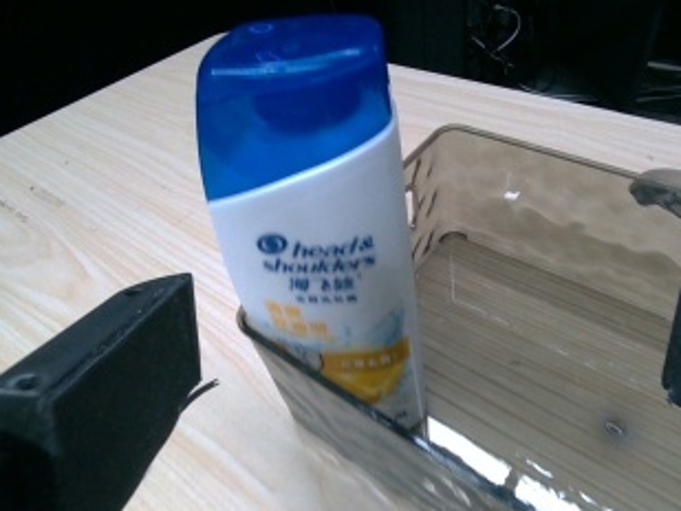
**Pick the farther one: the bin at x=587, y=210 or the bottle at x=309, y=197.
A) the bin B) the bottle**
A

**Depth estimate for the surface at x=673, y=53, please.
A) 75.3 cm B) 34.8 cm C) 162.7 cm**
C

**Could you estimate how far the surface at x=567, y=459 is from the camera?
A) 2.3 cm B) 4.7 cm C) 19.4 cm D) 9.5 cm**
C

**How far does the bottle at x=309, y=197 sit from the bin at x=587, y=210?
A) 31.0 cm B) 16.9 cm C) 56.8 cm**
B

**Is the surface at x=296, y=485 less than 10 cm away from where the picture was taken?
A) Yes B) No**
B

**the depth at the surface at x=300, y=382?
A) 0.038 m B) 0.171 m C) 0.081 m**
B

